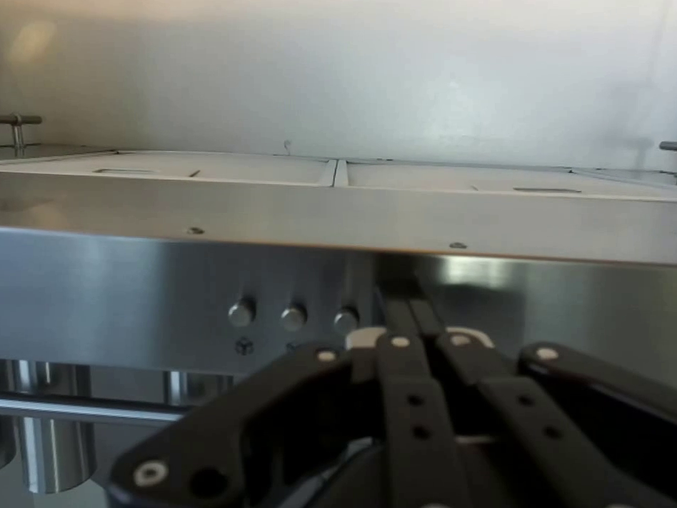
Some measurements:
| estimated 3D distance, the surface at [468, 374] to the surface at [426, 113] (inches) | 22.1 |
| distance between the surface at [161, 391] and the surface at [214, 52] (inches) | 19.9 |
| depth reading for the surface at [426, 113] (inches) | 25.0 |
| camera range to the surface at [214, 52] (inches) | 24.3 |
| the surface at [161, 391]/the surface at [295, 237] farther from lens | surface at [161, 391] |
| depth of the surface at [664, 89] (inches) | 24.5 |
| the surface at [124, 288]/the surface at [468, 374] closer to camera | surface at [468, 374] |
